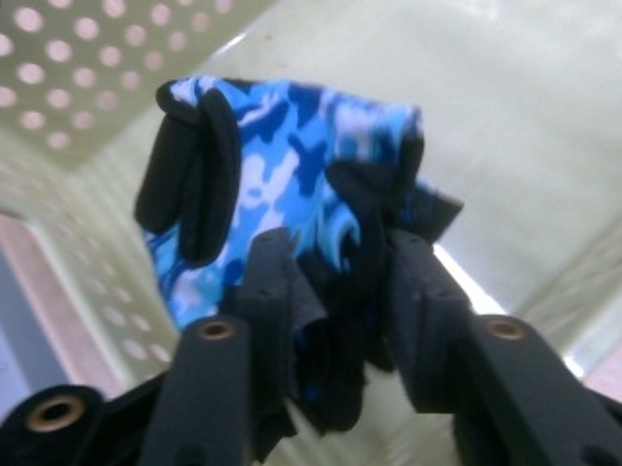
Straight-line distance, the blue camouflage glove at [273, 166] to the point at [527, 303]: 4 in.
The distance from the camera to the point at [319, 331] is 3 in.
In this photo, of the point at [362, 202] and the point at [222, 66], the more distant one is the point at [222, 66].
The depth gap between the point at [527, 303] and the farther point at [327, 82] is 2 in.
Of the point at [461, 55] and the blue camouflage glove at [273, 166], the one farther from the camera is the point at [461, 55].
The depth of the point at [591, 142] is 7 in.
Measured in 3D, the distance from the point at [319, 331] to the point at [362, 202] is 1 in.
